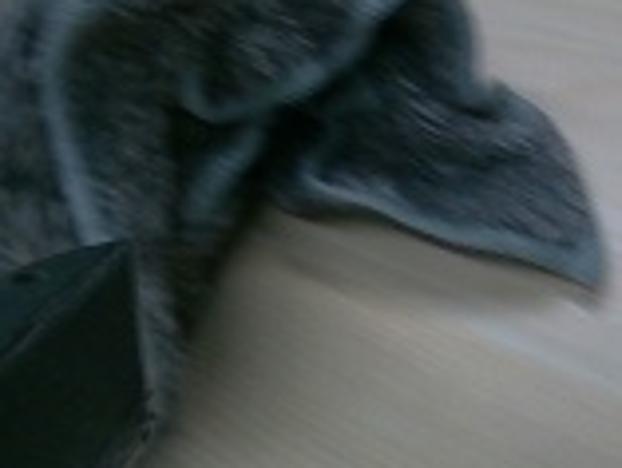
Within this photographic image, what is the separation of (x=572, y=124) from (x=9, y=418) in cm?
16.3

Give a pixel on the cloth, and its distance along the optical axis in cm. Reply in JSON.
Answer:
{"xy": [243, 113], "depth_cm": 19.5}

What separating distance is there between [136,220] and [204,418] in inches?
1.85

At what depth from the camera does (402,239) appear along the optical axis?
20.2cm

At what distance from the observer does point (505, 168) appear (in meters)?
0.197

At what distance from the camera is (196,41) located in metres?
0.179

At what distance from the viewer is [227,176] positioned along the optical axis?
20.4 cm

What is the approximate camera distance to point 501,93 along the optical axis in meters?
0.211

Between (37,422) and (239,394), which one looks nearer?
(37,422)

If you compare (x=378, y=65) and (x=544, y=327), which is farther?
(x=378, y=65)

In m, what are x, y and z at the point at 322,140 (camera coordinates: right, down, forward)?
(0.004, -0.022, 0.209)

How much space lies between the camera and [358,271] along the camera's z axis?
0.662 ft

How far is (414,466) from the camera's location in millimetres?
174

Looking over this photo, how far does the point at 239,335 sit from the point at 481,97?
0.079 metres

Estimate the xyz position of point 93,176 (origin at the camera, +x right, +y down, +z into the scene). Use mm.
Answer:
(-39, -11, 172)

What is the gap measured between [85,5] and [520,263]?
0.334 ft

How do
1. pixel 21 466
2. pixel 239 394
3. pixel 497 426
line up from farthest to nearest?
pixel 239 394
pixel 497 426
pixel 21 466

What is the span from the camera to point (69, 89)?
167 millimetres
